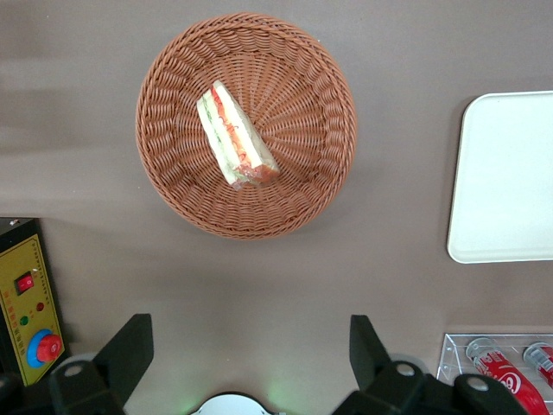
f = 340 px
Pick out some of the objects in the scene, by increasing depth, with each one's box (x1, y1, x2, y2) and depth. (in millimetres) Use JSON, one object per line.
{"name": "wrapped sandwich", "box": [197, 80, 280, 189], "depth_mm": 386}
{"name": "brown wicker basket", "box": [137, 13, 357, 239], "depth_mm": 462}
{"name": "white tray", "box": [448, 92, 553, 264], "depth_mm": 529}
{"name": "yellow black control box", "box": [0, 218, 67, 386], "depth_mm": 531}
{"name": "red soda can", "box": [467, 337, 550, 415], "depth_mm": 585}
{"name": "clear plastic container", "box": [436, 333, 553, 413], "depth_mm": 624}

